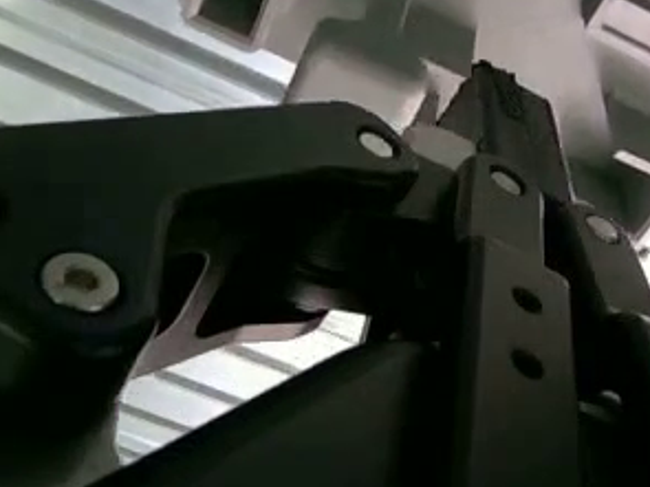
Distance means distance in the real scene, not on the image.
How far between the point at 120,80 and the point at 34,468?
0.33m

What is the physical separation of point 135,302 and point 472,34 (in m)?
0.27

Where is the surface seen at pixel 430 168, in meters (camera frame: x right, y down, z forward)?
(0.016, -0.011, 0.127)

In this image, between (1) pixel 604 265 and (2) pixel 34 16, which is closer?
(1) pixel 604 265

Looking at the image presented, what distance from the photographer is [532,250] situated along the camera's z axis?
0.11 metres

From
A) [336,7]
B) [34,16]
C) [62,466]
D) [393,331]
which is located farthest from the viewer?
[34,16]

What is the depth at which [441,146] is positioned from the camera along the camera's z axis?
5.33 inches

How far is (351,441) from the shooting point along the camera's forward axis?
0.08m

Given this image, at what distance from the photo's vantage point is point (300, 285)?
0.11 meters

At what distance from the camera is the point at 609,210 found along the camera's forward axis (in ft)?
1.11

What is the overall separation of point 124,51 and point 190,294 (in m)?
0.29

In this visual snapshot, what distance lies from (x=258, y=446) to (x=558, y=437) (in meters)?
0.03

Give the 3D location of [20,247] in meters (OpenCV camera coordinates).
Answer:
(-0.026, 0.000, 0.079)

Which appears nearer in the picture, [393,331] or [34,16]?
[393,331]

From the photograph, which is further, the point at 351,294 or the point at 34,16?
the point at 34,16

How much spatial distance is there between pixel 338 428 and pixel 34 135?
0.04 meters

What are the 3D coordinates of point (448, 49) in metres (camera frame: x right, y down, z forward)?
(0.045, -0.070, 0.311)

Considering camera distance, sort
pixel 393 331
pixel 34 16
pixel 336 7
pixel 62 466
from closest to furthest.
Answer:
pixel 62 466 → pixel 393 331 → pixel 336 7 → pixel 34 16

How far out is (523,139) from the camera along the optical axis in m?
0.14

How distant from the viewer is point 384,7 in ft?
0.71

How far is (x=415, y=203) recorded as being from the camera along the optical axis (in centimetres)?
11.8

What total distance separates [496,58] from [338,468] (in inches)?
11.06

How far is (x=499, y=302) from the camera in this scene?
92mm
